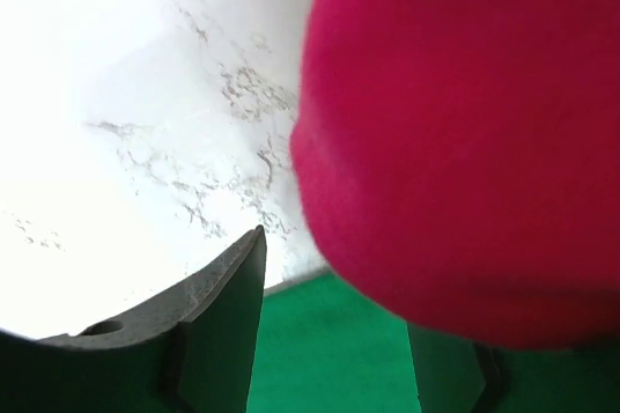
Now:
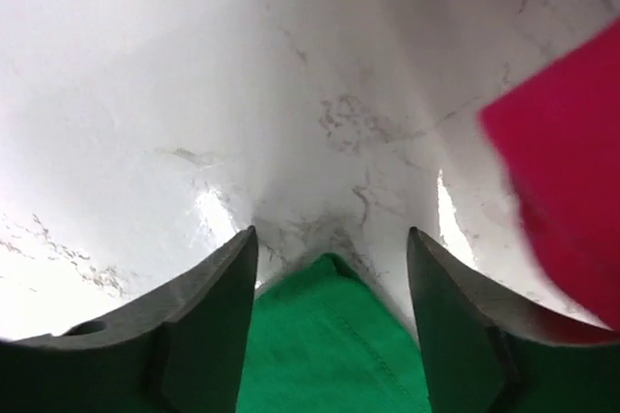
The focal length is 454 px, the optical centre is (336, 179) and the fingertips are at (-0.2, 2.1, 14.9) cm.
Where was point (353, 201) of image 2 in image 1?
[259, 164]
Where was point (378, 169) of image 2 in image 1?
[278, 134]
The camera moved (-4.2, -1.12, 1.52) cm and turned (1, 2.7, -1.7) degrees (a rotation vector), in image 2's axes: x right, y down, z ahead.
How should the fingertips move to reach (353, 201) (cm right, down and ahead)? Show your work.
Same point in image 1: (259, 164)
Lens distortion: small
With the camera's turn undone = (259, 164) rotated by (-1, -2.7, 1.7) degrees = (237, 169)
Shift in x = 237 - 353 = -116 px
Pixels from centre = 237 - 336 = -99 px
Depth = (focal length * move right - pixels from centre * move ahead) / shift = (454 * (-4.2) - (-99) * 1.52) / (-116) = (-1906.8 - (-150.48)) / (-116) = -1756.32 / (-116) = 15.1 cm
Right of the camera = (x - centre x) * depth / focal length = (353 - 336) * 15.1 / 454 = 0.6 cm
Down from the camera = (y - centre y) * depth / focal length = (201 - 179) * 15.1 / 454 = 0.7 cm
From the fingertips = (right, down, depth) - fingertips = (0.6, 0.7, 15.1) - (-0.2, 2.1, 14.9) = (0.8, -1.4, 0.2) cm
Between the fingers? maybe
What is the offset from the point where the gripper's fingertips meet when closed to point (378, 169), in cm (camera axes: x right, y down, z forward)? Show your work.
Same point in image 1: (278, 134)
Lens distortion: small
With the camera's turn undone = (278, 134) rotated by (-1, -2.7, 1.7) degrees = (257, 140)
Shift in x = 257 - 378 = -121 px
Pixels from centre = 257 - 336 = -79 px
Depth = (focal length * move right - pixels from centre * move ahead) / shift = (454 * (-4.2) - (-79) * 1.52) / (-121) = (-1906.8 - (-120.08)) / (-121) = -1786.72 / (-121) = 14.8 cm
Right of the camera = (x - centre x) * depth / focal length = (378 - 336) * 14.8 / 454 = 1.4 cm
Down from the camera = (y - centre y) * depth / focal length = (169 - 179) * 14.8 / 454 = -0.3 cm
From the fingertips = (right, down, depth) - fingertips = (1.4, -0.3, 14.8) - (-0.2, 2.1, 14.9) = (1.6, -2.4, -0.1) cm
Between the fingers? no
